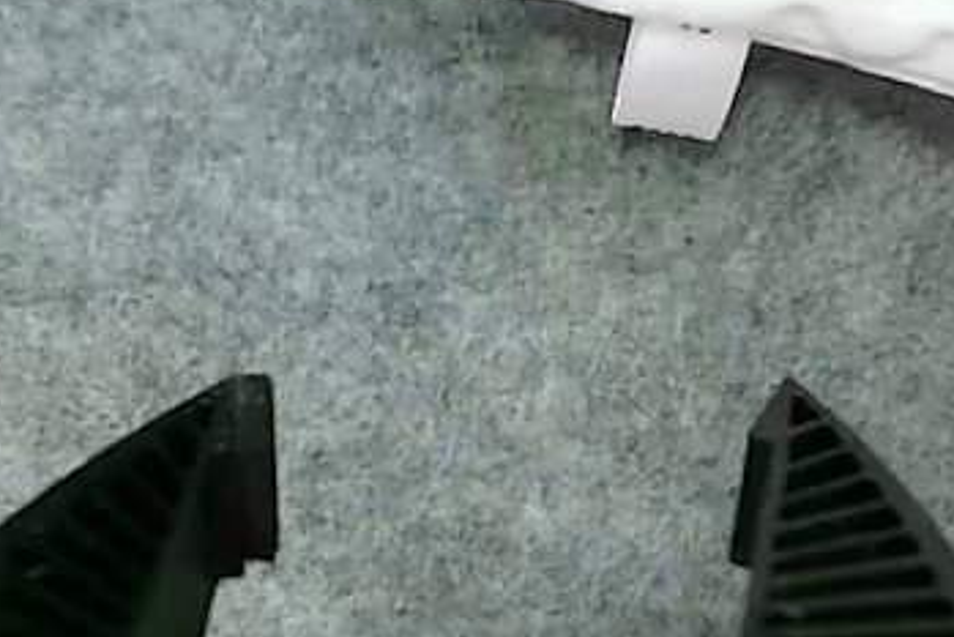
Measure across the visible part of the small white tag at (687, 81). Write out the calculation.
True size ~ 1.5 cm
Opposite edges: (621, 70), (737, 90)
Size in the image = sqrt((737 - 621)**2 + (90 - 70)**2) = 118 px
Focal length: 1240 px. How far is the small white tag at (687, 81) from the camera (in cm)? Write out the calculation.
Depth = focal length * true size / size in the image = 1240 * 1.5 / 118 = 15.8 cm
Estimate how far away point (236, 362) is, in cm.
18.5
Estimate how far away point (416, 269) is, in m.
0.180
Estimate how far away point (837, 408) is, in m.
0.185
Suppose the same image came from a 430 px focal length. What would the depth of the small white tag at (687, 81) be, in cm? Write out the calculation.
Depth = focal length * true size / size in the image = 430 * 1.5 / 118 = 5.5 cm
